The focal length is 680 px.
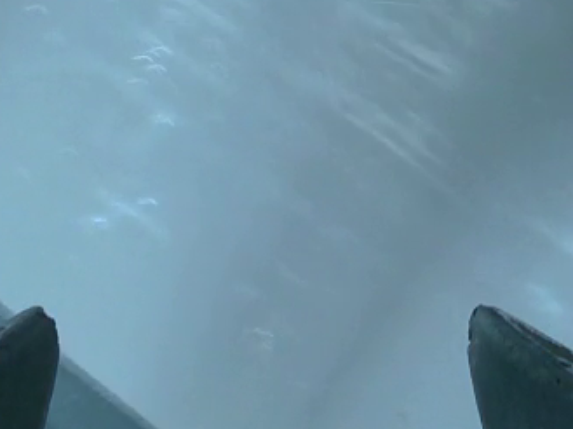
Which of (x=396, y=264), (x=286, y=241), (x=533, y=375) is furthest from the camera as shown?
(x=286, y=241)

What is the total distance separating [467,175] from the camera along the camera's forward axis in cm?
27.5

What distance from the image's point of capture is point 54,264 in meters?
0.39

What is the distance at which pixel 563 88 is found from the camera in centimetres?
25.0

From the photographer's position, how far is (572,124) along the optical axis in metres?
0.25

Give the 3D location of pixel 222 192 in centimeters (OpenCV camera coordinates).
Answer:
(-3.1, -1.0, 32.8)

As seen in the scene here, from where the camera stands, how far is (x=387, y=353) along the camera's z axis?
0.32m

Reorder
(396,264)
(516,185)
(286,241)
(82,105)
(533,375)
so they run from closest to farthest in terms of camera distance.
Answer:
(533,375) → (516,185) → (396,264) → (286,241) → (82,105)

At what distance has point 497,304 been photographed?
28.5 cm

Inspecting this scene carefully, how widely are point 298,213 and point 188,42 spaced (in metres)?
0.09

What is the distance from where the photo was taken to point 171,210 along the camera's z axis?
34.4cm

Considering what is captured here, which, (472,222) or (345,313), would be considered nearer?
(472,222)

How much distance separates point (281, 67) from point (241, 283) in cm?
10.9

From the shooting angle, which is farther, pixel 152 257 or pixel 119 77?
pixel 152 257

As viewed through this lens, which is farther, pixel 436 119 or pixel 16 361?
pixel 436 119

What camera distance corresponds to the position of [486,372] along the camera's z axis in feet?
0.45

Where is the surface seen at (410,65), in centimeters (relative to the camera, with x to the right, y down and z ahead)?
(4.9, -5.9, 27.1)

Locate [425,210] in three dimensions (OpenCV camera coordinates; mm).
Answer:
(58, -2, 286)

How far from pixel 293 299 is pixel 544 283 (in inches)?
4.52

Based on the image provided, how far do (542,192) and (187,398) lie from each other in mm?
223

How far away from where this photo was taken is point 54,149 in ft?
1.20

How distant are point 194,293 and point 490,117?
174mm

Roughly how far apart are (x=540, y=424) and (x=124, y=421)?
0.34m
